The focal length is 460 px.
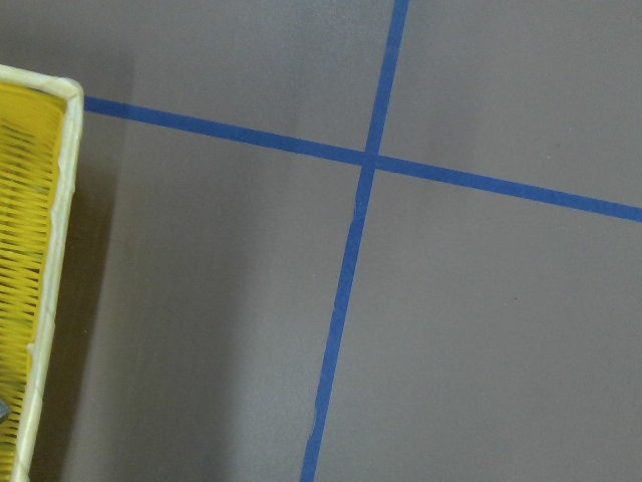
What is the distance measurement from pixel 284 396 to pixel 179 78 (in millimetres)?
240

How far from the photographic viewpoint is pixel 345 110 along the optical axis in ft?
1.091

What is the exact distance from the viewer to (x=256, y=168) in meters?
0.331

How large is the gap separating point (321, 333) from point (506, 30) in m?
0.259

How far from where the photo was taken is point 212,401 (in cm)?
33.7

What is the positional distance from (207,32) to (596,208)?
31.2 centimetres

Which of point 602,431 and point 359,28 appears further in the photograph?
point 602,431

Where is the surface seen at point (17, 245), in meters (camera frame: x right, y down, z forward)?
(-0.197, 0.004, 0.300)

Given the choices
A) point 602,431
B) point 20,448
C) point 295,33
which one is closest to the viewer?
point 20,448

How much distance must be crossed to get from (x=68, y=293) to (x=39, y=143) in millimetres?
105

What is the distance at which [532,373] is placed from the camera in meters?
0.350

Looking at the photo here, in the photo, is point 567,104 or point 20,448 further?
point 567,104

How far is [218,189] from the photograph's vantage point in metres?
0.330

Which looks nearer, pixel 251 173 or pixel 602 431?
pixel 251 173

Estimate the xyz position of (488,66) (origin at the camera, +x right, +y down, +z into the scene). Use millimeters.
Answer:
(121, -125, 336)

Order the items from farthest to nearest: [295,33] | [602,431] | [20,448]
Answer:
[602,431] → [295,33] → [20,448]

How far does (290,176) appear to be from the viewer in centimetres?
33.3

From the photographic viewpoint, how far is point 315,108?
0.332 metres

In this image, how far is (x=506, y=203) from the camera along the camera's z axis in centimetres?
34.2

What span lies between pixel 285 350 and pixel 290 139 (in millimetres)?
154

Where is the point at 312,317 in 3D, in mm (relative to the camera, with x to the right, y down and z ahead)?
(-6, 57, 339)

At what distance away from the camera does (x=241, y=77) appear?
32.7 cm

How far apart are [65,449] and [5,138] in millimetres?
221
